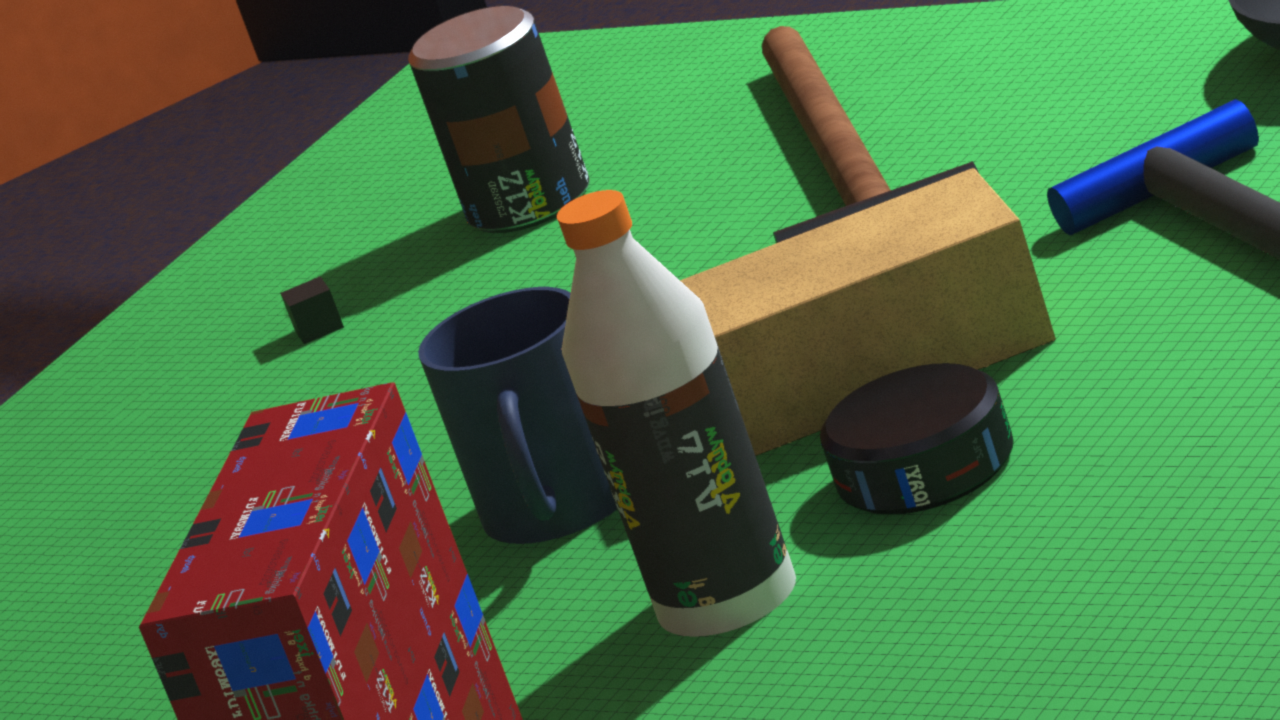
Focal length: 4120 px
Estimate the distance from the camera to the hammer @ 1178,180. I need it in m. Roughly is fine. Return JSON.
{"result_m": 2.0}
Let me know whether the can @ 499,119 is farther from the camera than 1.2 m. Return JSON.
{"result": true}
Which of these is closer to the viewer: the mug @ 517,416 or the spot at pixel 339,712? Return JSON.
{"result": "spot at pixel 339,712"}
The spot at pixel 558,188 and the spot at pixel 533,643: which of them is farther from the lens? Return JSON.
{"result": "spot at pixel 558,188"}
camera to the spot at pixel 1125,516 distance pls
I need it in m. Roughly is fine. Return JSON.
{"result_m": 1.8}
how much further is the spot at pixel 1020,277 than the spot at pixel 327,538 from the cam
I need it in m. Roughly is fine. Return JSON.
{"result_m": 0.4}
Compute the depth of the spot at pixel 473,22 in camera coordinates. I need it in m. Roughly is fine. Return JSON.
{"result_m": 2.3}
